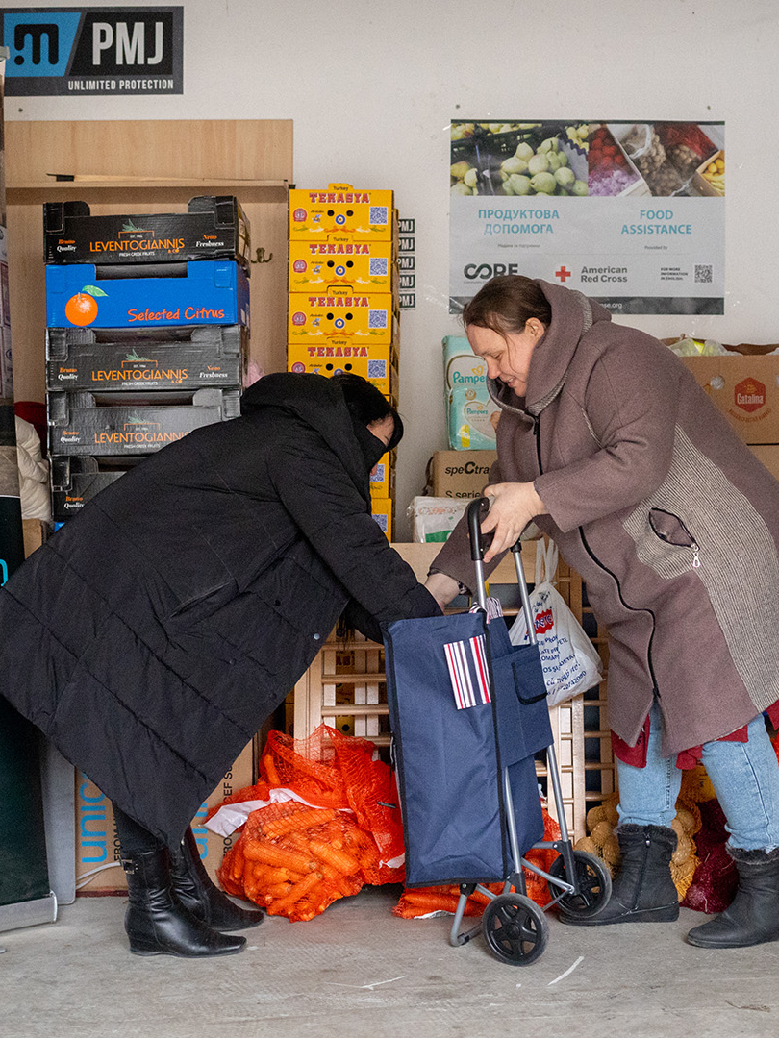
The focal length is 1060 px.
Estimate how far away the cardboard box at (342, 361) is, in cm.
341.2
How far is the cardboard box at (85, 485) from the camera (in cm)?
324.0
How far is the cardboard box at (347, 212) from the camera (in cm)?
341.4
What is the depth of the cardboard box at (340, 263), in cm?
341.2
